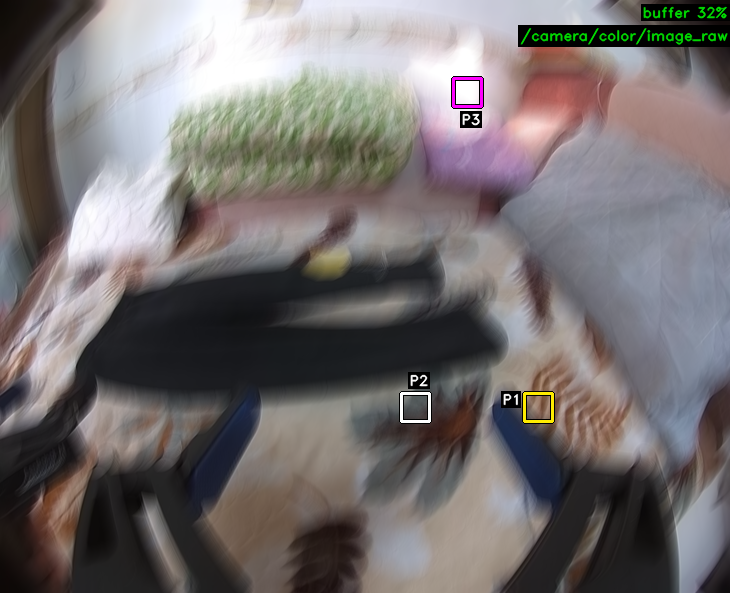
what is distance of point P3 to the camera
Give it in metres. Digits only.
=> 0.659
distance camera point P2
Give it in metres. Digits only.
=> 0.260
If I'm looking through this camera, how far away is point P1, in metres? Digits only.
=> 0.249
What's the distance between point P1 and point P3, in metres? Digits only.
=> 0.922
